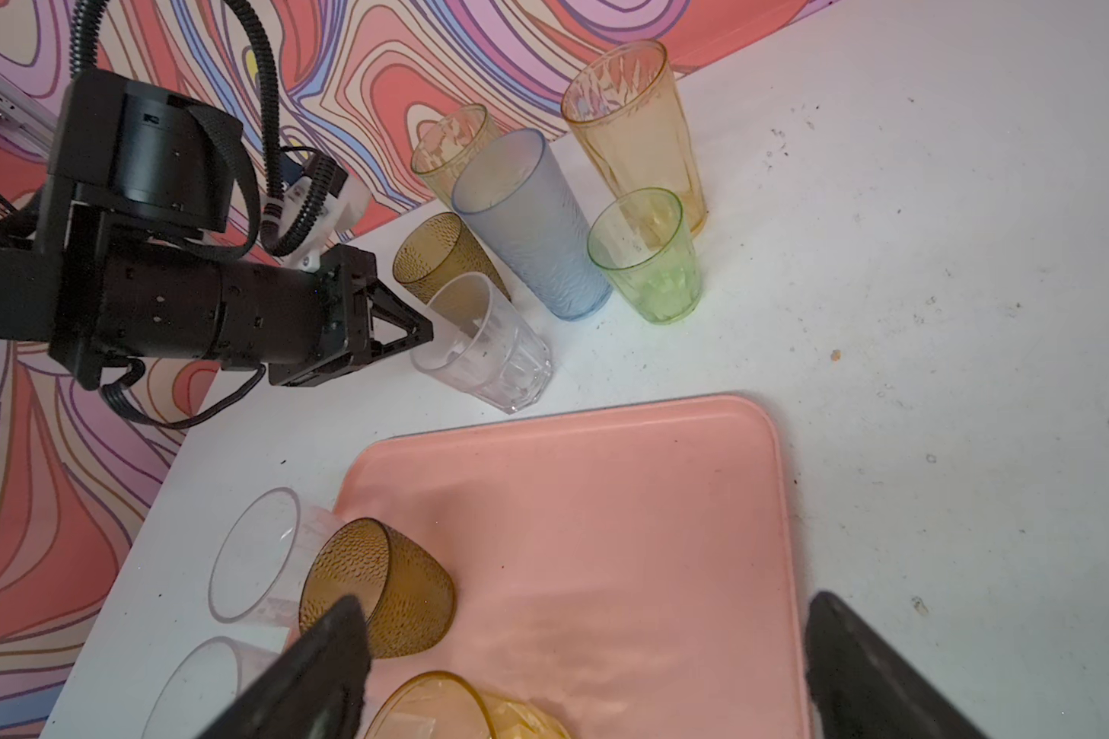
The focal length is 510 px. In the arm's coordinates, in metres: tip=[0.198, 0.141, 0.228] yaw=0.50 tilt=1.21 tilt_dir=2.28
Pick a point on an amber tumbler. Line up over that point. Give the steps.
Amber tumbler: at (371, 565)
Where the gripper would land: (788, 716)
Gap right in the picture ≈ -0.213 m
Gap up in the picture ≈ 0.075 m
Picture right, in the arm's axes = (cos(yaw), sin(yaw)) = (cos(0.50), sin(0.50)) = (0.878, 0.479)
Picture up, in the arm's axes = (-sin(yaw), cos(yaw)) = (-0.479, 0.878)
Move = gap right × picture right + gap up × picture up = -0.213 × (0.878, 0.479) + 0.075 × (-0.479, 0.878) = (-0.223, -0.036) m
Target = tip + move = (0.198, 0.141) + (-0.223, -0.036) = (-0.025, 0.105) m
Distance to move = √((-0.223)² + (-0.036)²) = 0.226 m
Lined up already (within 0.02 m)? 0.226 ≥ 0.02, so no
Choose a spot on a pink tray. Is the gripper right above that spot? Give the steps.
Pink tray: at (603, 527)
Where the gripper would land: (788, 716)
Gap right in the picture ≈ -0.093 m
Gap up in the picture ≈ 0.100 m
Picture right, in the arm's axes = (cos(yaw), sin(yaw)) = (cos(0.50), sin(0.50)) = (0.878, 0.479)
Picture up, in the arm's axes = (-sin(yaw), cos(yaw)) = (-0.479, 0.878)
Move = gap right × picture right + gap up × picture up = -0.093 × (0.878, 0.479) + 0.100 × (-0.479, 0.878) = (-0.130, 0.043) m
Target = tip + move = (0.198, 0.141) + (-0.130, 0.043) = (0.068, 0.184) m
Distance to move = √((-0.130)² + 0.043²) = 0.137 m
Lined up (within 0.02 m)? 0.137 ≥ 0.02, so no
